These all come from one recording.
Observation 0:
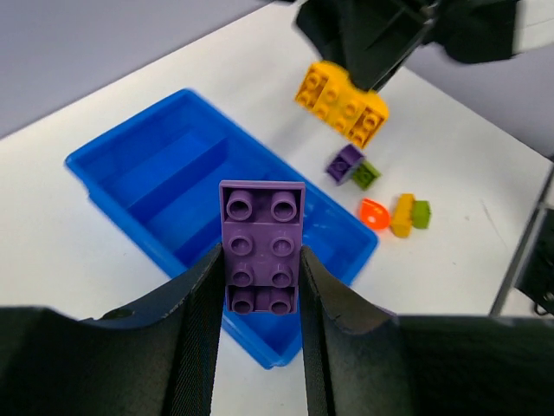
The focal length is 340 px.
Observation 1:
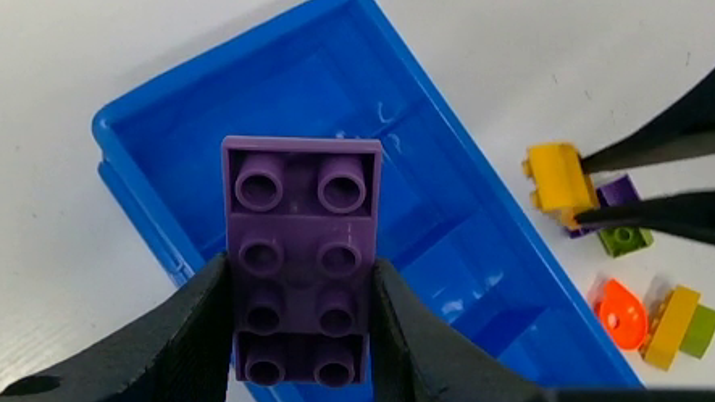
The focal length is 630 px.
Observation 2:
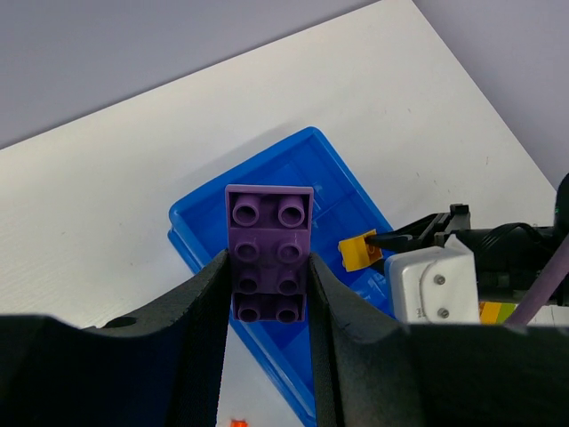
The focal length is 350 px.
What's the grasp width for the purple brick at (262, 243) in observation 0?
3.2 centimeters.
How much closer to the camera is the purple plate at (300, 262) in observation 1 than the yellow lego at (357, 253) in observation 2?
21.5 centimeters.
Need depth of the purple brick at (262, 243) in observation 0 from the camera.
13.8 centimeters.
